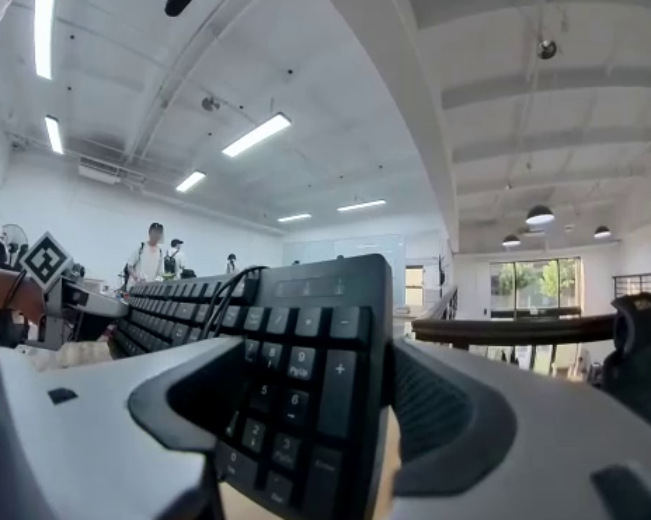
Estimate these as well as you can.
Query: How far is the spot at pixel (230, 252) from where the picture was taken? Reply in plain English.
Result: Approximately 19.5 ft.
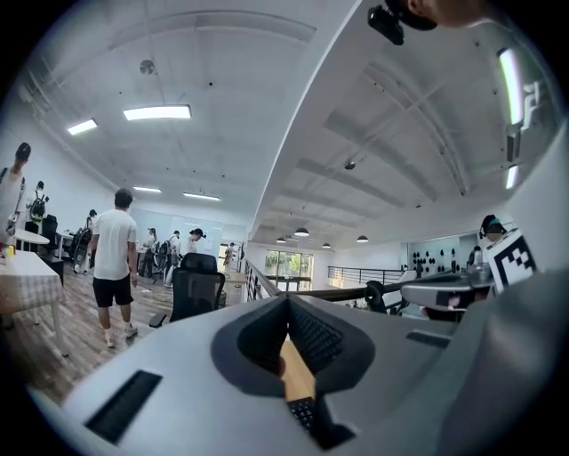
Query: How far is the spot at pixel (344, 261) from where the picture was taken? Reply in plain English.
Result: Approximately 23.3 ft.
